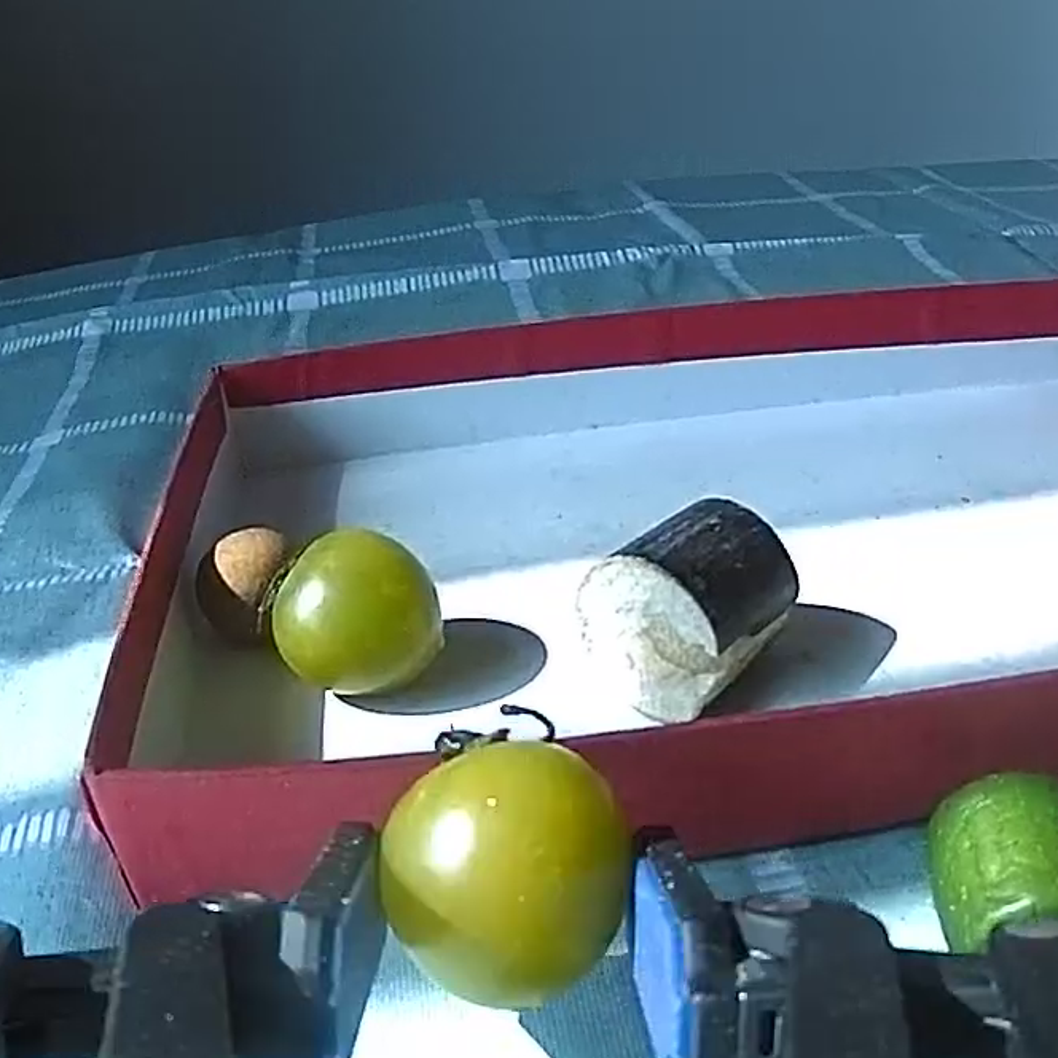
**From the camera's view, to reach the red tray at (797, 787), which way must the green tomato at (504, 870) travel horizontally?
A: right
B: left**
A

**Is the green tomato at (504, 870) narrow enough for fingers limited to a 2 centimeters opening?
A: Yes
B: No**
B

